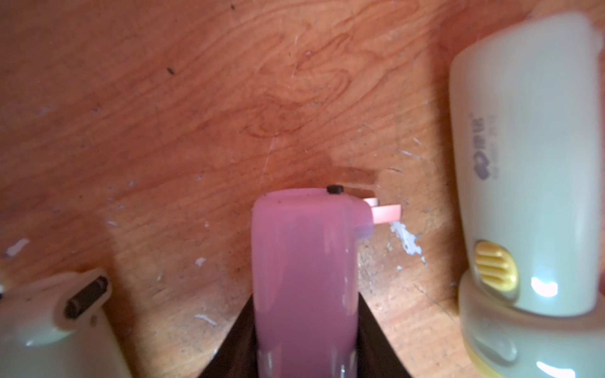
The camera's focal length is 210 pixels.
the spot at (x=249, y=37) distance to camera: 7.9 centimetres.
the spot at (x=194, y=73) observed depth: 7.9 centimetres.
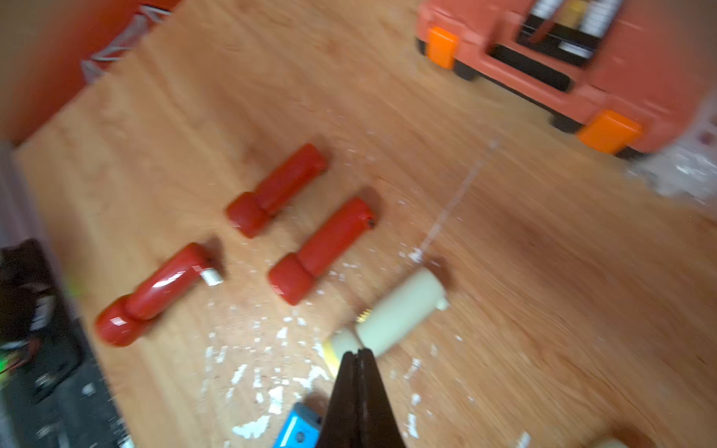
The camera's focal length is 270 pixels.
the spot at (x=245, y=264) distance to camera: 31.7 centimetres.
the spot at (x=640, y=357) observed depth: 23.6 centimetres.
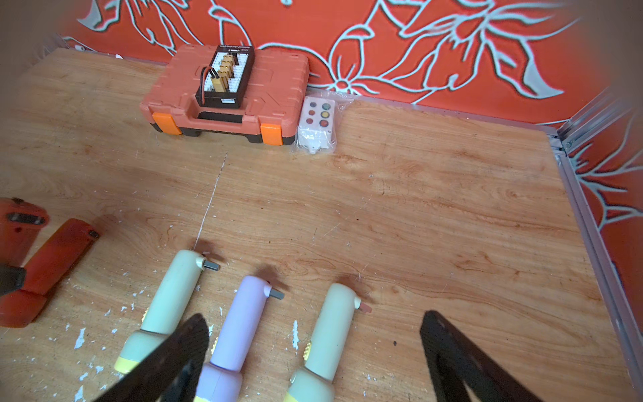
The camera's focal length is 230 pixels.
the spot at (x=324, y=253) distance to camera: 31.9 centimetres.
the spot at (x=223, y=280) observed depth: 30.1 centimetres.
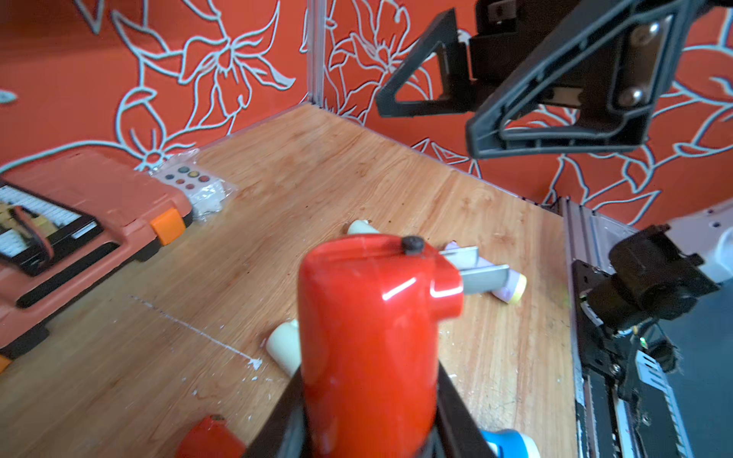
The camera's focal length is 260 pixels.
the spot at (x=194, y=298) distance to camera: 31.6 centimetres.
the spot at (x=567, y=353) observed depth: 35.4 centimetres.
